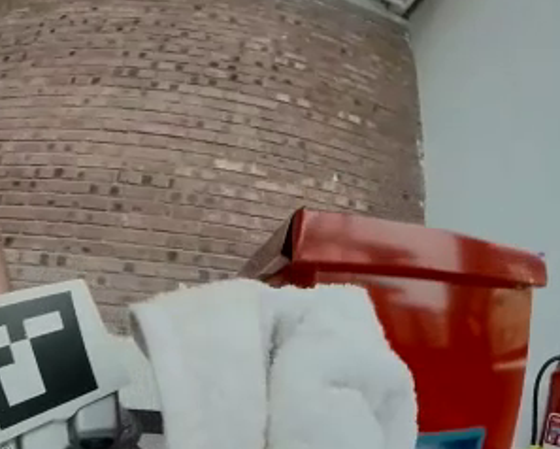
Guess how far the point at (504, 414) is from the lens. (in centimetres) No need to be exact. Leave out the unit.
14
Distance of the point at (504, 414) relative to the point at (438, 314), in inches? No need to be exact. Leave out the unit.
4
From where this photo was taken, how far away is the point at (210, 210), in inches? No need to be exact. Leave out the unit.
46
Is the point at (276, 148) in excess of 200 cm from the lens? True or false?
False.
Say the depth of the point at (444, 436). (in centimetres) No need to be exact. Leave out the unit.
12
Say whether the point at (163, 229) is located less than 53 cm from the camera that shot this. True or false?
False.
